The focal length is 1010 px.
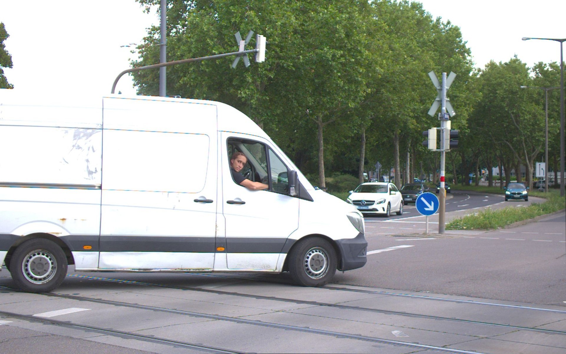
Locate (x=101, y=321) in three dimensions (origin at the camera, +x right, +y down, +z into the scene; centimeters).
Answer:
(-185, 151, 1040)

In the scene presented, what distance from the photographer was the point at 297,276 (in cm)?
1367

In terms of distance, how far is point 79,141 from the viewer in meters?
12.8

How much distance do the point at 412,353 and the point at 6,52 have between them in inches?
2049

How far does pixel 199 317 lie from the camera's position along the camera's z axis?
10736 mm

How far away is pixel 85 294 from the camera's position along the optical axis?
41.5 feet

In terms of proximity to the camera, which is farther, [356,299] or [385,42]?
[385,42]

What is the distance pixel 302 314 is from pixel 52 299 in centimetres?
312

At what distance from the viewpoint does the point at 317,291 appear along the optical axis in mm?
13378

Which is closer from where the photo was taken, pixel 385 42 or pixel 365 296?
pixel 365 296

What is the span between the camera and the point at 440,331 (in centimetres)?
1018

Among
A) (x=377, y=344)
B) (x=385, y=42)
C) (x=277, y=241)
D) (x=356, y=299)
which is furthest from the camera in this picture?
(x=385, y=42)

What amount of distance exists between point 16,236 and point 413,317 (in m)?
5.15

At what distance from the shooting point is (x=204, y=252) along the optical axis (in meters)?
12.9

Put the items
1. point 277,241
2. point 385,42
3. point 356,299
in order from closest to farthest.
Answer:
point 356,299, point 277,241, point 385,42

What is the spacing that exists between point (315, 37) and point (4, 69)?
58.6ft

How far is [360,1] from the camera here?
5089 centimetres

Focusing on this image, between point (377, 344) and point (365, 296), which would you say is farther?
point (365, 296)

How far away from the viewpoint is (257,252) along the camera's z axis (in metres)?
13.5

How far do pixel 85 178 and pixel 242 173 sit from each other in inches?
111

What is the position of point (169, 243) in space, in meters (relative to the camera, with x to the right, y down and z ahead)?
(-1.45, 0.90, 13.07)

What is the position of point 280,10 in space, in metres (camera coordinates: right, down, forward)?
(-0.02, -7.35, 45.88)

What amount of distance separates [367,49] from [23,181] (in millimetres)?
35208
